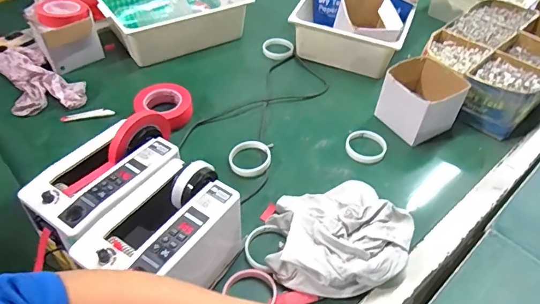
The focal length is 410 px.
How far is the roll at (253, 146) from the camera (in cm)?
84.4
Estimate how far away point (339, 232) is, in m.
0.652
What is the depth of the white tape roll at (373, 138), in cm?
88.2
